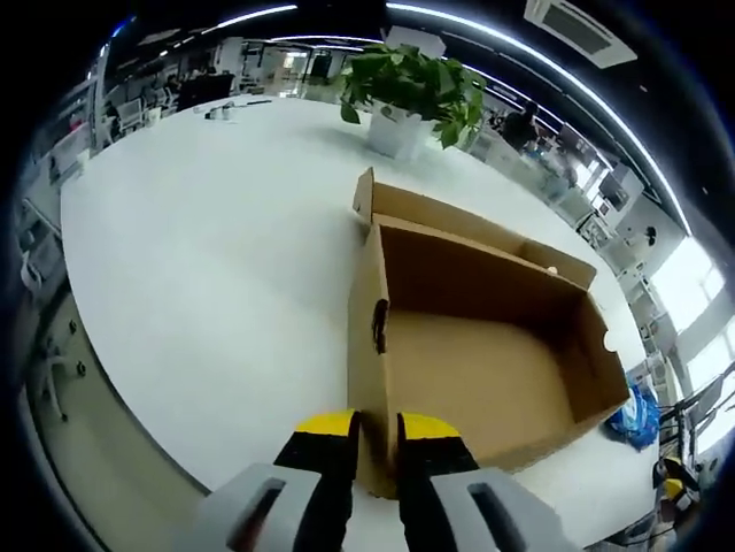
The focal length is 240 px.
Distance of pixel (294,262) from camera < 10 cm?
no
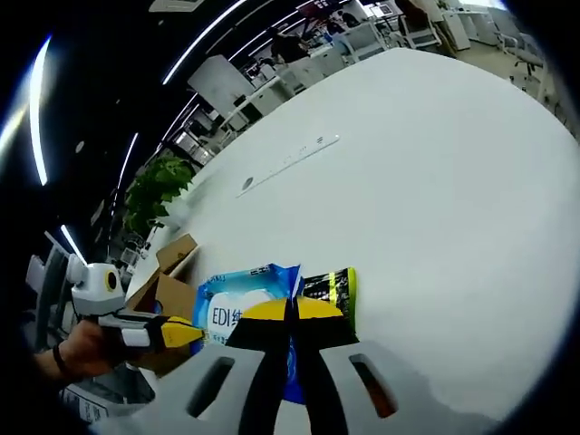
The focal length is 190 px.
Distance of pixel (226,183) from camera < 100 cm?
yes
